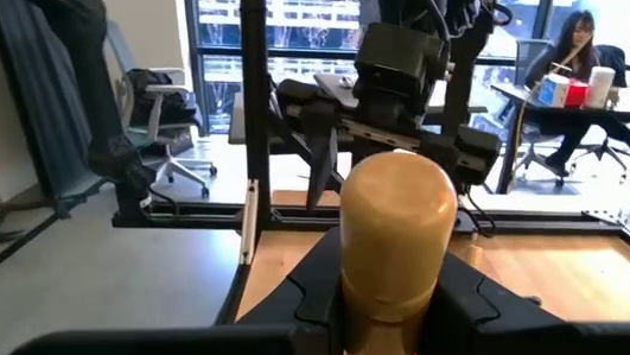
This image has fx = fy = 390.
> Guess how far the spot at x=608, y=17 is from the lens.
about 3373 mm
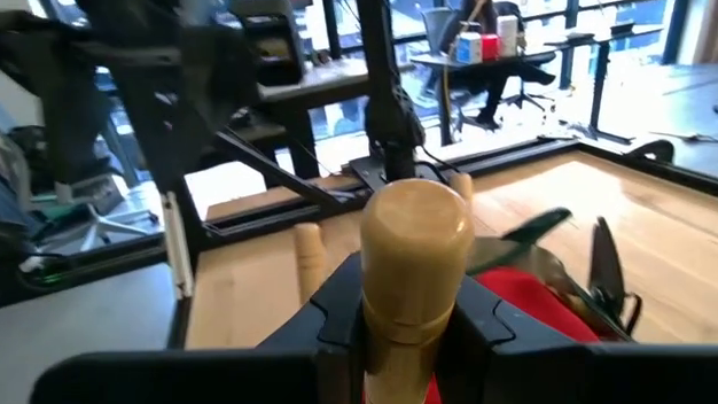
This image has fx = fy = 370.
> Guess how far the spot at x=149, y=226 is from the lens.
about 2631 mm
